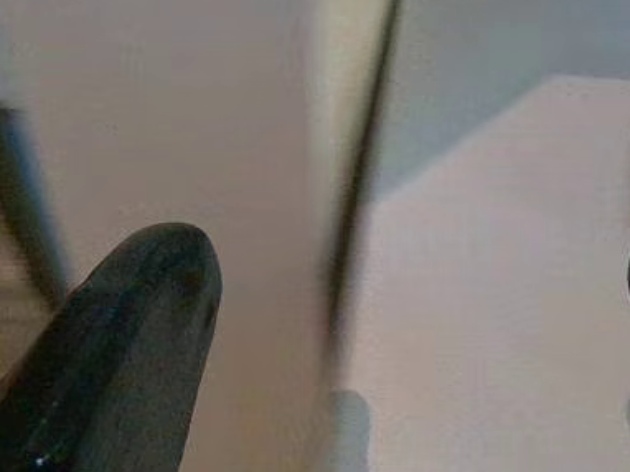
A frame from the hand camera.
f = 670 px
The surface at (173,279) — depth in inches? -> It's about 3.4 in away.
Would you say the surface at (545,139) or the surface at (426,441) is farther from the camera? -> I think the surface at (545,139).
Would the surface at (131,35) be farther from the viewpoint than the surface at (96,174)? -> No
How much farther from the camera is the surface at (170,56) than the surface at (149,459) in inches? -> About 3.9 in.
